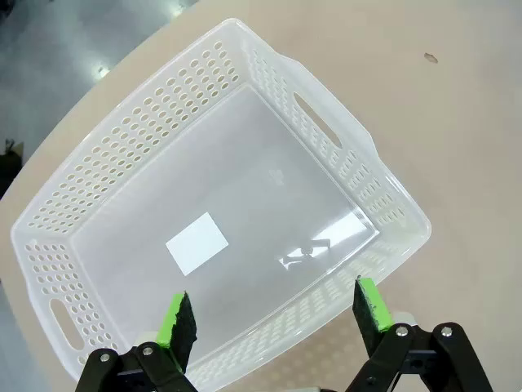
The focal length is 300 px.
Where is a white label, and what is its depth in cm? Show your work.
Pixel: (196, 243)
Endpoints: (185, 229), (207, 259)
Span in pixels = sqrt((207 - 185)^2 + (259 - 229)^2) = 37 px
True span: about 3.3 cm
Distance = focal length * true span / span in pixels = 300 * 3.3 / 37 = 26.8 cm
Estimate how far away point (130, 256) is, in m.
0.26
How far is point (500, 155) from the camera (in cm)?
21.8
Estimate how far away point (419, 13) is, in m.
0.25
